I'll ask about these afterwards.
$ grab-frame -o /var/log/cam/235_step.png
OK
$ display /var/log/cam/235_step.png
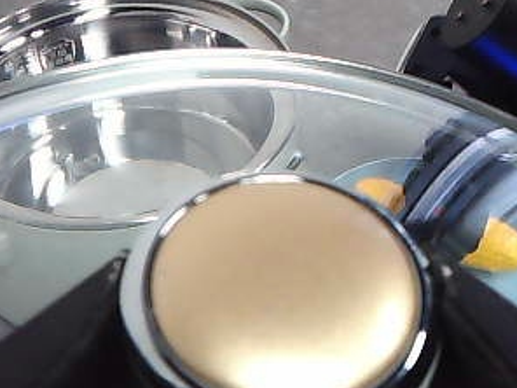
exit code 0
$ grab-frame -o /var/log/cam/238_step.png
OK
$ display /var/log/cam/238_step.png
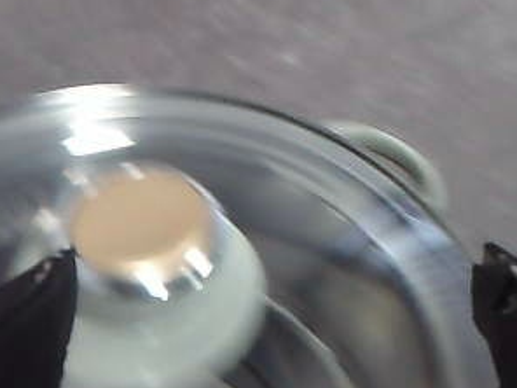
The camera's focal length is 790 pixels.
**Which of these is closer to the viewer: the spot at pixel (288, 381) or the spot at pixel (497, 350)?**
spot at pixel (497, 350)

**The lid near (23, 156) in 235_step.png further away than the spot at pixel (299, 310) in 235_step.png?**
Yes.

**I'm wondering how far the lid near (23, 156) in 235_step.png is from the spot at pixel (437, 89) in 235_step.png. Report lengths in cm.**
10.2

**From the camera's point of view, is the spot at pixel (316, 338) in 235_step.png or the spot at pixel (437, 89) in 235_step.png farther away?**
spot at pixel (437, 89) in 235_step.png

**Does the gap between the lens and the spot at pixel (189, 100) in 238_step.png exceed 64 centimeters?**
No.

